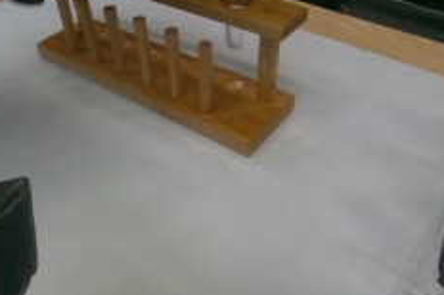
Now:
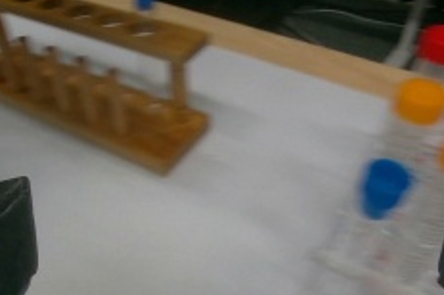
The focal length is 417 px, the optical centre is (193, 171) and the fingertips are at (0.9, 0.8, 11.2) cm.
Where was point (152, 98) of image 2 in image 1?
[235, 75]
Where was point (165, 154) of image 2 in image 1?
[250, 133]
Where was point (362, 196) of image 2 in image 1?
out of view
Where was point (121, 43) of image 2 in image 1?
[212, 15]
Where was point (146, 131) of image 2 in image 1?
[230, 109]
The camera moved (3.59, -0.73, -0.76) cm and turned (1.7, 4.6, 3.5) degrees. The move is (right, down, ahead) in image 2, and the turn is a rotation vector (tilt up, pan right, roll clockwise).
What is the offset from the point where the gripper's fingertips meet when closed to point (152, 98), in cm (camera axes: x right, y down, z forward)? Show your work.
Same point in image 1: (235, 75)
Lens distortion: small
Without the rotation = (235, 75) rotated by (-1.7, -4.6, -3.5) degrees = (196, 87)
Shift in x = 196 − 152 = 44 px
Pixels from centre = 196 − 193 = 3 px
Depth = (focal length × move right − pixels from centre × move ahead) / shift = (417 × 3.59 − 3 × (-0.76)) / 44 = (1497.03 − (-2.28)) / 44 = 1499.31 / 44 = 34.1 cm
Right of the camera = (x − centre x) × depth / focal length = (152 − 193) × 34.1 / 417 = -3.4 cm
Down from the camera = (y − centre y) × depth / focal length = (98 − 171) × 34.1 / 417 = -6.0 cm
Offset = (right, down, depth) − fingertips = (-3.4, -6.0, 34.1) − (0.9, 0.8, 11.2) = (-4.3, -6.8, 22.9) cm
Between the fingers? no
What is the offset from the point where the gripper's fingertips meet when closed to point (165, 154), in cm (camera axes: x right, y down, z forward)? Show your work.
Same point in image 1: (250, 133)
Lens distortion: small
Without the rotation = (250, 133) rotated by (-1.7, -4.6, -3.5) degrees = (214, 143)
Shift in x = 214 − 165 = 49 px
Pixels from centre = 214 − 193 = 21 px
Depth = (focal length × move right − pixels from centre × move ahead) / shift = (417 × 3.59 − 21 × (-0.76)) / 49 = (1497.03 − (-15.96)) / 49 = 1512.99 / 49 = 30.9 cm
Right of the camera = (x − centre x) × depth / focal length = (165 − 193) × 30.9 / 417 = -2.1 cm
Down from the camera = (y − centre y) × depth / focal length = (154 − 171) × 30.9 / 417 = -1.3 cm
Offset = (right, down, depth) − fingertips = (-2.1, -1.3, 30.9) − (0.9, 0.8, 11.2) = (-3.0, -2.1, 19.7) cm
Between the fingers? no
